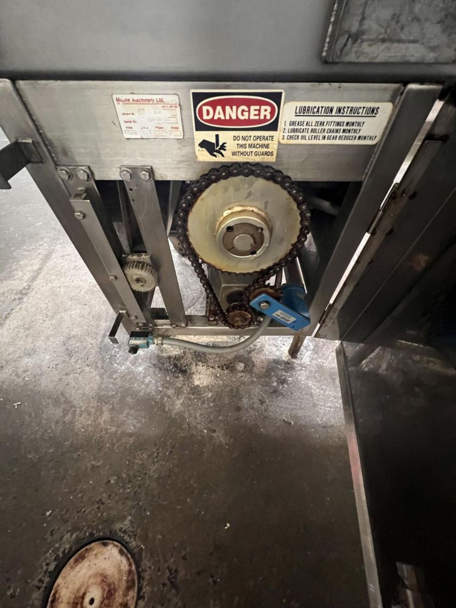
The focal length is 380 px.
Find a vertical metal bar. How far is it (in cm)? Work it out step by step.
Location: (373, 188)
Endpoints: (307, 332), (430, 84)
Size in pixels = √((430 − 307)² + (332 − 84)²) = 277 px
Physical size ≈ 51.3 cm
Depth = focal length × physical size / size in pixels = 380 × 51.3 / 277 = 70.4 cm
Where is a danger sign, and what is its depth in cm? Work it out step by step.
Location: (236, 124)
Endpoints: (194, 126), (279, 123)
Size in pixels = √((279 − 194)² + (126 − 123)²) = 85 px
Physical size ≈ 14.3 cm
Depth = focal length × physical size / size in pixels = 380 × 14.3 / 85 = 63.9 cm
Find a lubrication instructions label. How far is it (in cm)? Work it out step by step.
Location: (334, 122)
Endpoints: (281, 124), (387, 120)
Size in pixels = √((387 − 281)² + (124 − 120)²) = 106 px
Physical size ≈ 17.7 cm
Depth = focal length × physical size / size in pixels = 380 × 17.7 / 106 = 63.5 cm
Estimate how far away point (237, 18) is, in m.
0.529
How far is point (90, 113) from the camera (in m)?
0.623
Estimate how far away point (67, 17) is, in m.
0.527
